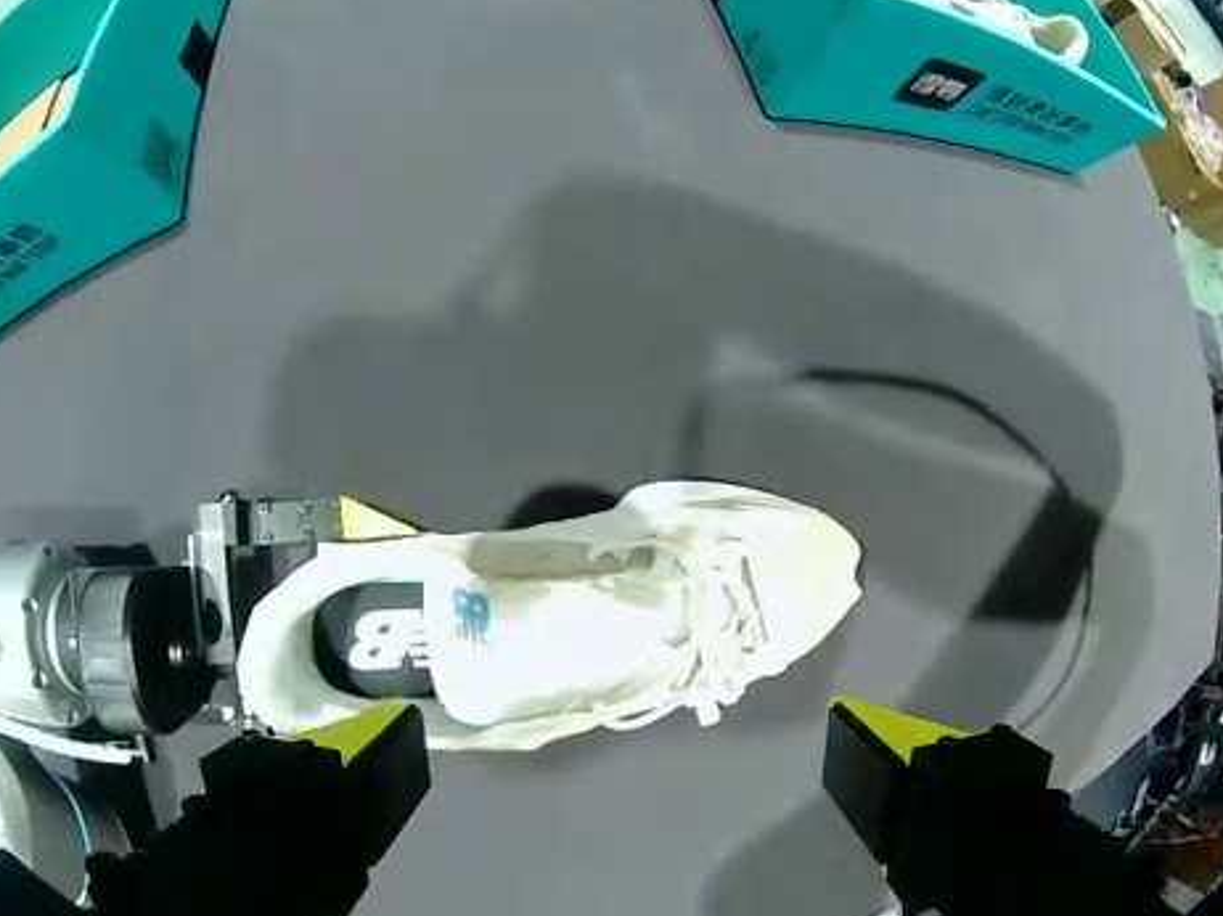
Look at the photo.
If you widened the canvas to add room next to the black insole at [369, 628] on the side away from the shoe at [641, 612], which edge would you extend, left or right?

Left.

To reach the black insole starting at the shoe, which would be the wrong way to move in the image, right or left?

Right.

